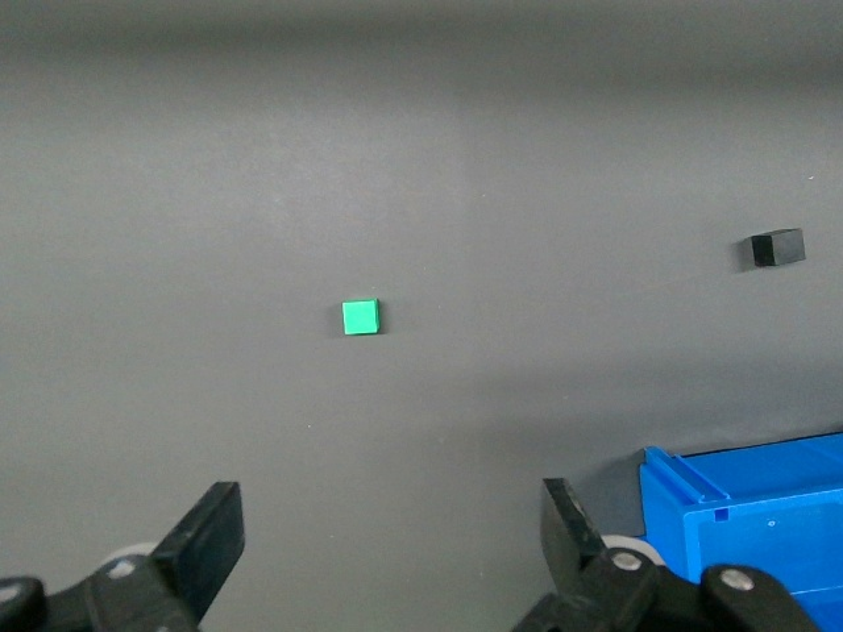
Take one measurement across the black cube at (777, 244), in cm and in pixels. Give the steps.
True size ≈ 3.9 cm
Opposite edges: (776, 231), (781, 265)
Apparent size = sqrt((781 - 776)^2 + (265 - 231)^2) = 34 px
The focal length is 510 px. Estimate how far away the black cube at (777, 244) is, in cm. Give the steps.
Depth = focal length * true size / apparent size = 510 * 3.9 / 34 = 58.5 cm
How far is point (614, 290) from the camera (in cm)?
59.9
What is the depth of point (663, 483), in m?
0.550
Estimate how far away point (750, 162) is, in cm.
58.1
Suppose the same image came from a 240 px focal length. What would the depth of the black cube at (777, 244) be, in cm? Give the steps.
Depth = focal length * true size / apparent size = 240 * 3.9 / 34 = 27.5 cm
